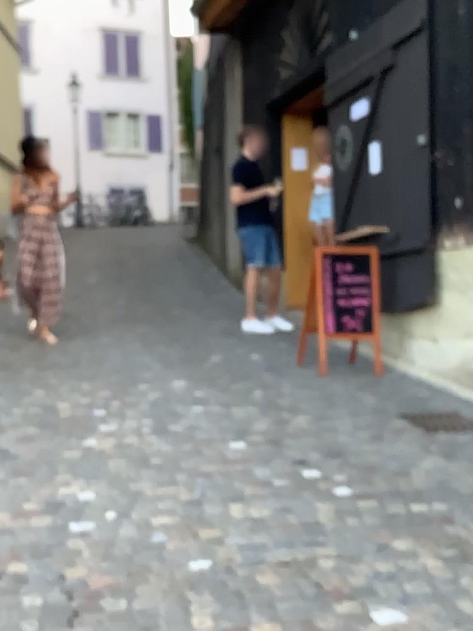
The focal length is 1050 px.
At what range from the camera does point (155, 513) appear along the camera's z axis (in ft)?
13.8

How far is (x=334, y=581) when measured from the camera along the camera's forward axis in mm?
3515

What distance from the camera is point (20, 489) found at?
4500mm

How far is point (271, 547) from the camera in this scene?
3.84 metres
